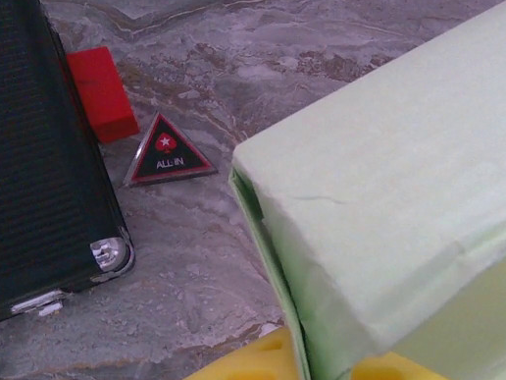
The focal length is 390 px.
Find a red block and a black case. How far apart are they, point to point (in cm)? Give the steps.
Red block: at (96, 76), depth ≈ 27.4 cm
Black case: at (59, 240), depth ≈ 20.9 cm
Offset across the image ≈ 11.3 cm
Depth offset = 27.4 − 20.9 = 6.5 cm
Straight-line distance = √(offset across the image² + depth offset²) = √(11.3² + 6.5²) = 13.0 cm
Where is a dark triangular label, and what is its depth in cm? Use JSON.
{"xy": [166, 156], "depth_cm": 29.3}
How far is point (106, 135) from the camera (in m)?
0.283
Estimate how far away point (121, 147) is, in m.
0.293
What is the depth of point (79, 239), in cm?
21.1
